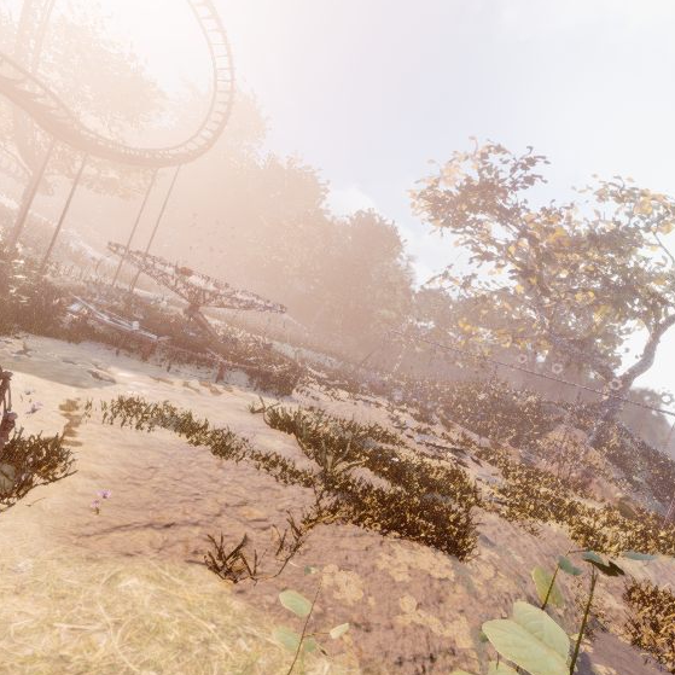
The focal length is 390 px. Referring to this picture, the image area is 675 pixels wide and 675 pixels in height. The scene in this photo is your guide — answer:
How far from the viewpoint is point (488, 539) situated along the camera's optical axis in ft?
33.2

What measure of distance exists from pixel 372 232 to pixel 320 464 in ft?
230

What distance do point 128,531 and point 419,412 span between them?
28894mm

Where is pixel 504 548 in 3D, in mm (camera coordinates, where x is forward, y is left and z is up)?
(9771, -4164, -5259)

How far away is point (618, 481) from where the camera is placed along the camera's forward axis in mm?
27423

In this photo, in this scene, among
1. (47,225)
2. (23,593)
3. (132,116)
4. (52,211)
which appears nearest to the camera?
(23,593)

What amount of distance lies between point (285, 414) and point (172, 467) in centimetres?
518

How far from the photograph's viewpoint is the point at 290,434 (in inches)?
504

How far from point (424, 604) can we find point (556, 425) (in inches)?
1257

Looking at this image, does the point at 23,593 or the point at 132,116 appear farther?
the point at 132,116

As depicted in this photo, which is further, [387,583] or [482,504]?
[482,504]

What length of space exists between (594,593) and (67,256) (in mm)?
49359

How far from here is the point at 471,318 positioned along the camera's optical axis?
67387 mm

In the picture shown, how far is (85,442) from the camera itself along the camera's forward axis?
771 centimetres

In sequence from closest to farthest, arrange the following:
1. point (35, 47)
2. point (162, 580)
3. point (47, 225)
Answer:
point (162, 580), point (35, 47), point (47, 225)

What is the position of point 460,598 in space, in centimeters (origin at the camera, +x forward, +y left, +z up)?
(701, -220, -463)

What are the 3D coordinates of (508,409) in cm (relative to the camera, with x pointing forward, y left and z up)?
(3431, -1524, -640)

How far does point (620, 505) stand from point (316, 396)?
681 inches

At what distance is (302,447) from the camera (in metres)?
11.3

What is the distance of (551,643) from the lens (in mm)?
2897

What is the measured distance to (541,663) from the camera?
264 centimetres

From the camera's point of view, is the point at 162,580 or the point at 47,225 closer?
the point at 162,580

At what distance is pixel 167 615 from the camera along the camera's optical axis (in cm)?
451
